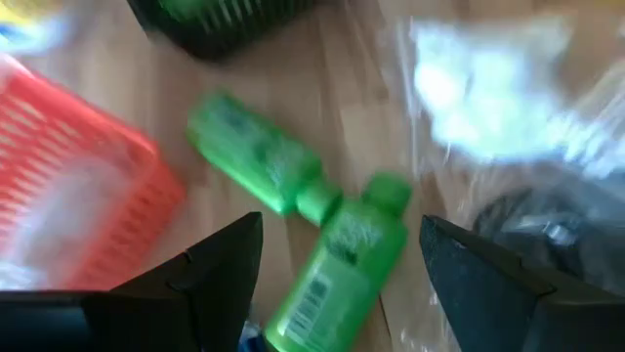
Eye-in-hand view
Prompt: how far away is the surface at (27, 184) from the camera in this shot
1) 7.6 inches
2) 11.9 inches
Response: 1) 7.6 inches

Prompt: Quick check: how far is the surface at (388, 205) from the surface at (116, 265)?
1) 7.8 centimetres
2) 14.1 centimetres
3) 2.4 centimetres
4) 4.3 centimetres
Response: 2) 14.1 centimetres

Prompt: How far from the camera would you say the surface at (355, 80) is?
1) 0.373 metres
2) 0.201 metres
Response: 2) 0.201 metres

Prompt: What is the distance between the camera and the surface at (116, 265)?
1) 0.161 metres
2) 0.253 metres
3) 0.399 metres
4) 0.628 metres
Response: 1) 0.161 metres

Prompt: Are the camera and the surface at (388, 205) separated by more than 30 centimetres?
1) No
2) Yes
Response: 1) No

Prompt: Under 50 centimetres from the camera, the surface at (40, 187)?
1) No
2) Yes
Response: 2) Yes

